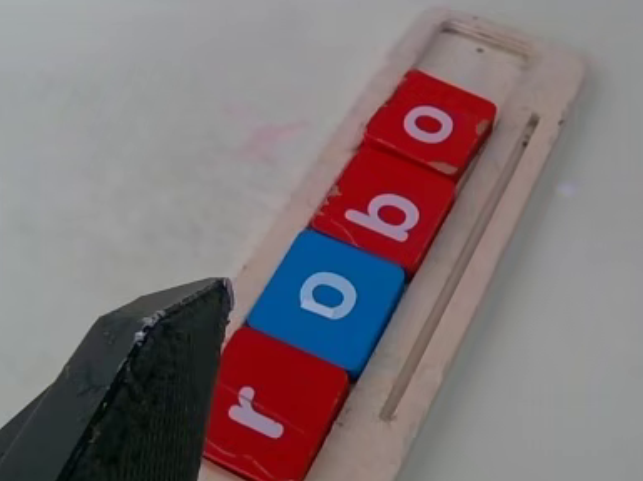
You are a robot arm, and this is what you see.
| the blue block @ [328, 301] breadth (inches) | 1.3 |
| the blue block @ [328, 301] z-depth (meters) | 0.168 |
